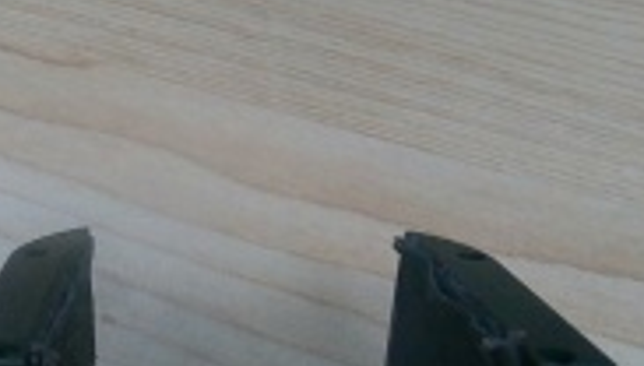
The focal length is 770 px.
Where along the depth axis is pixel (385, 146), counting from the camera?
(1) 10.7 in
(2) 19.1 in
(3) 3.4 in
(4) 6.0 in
4
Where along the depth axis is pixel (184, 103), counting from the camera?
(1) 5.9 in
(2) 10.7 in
1
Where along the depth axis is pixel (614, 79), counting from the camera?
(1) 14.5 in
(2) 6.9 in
2
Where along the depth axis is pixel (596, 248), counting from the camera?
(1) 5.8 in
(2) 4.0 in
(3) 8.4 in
1
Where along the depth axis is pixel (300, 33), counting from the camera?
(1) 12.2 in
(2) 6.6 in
2
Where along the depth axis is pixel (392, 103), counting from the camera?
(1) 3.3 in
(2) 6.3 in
2
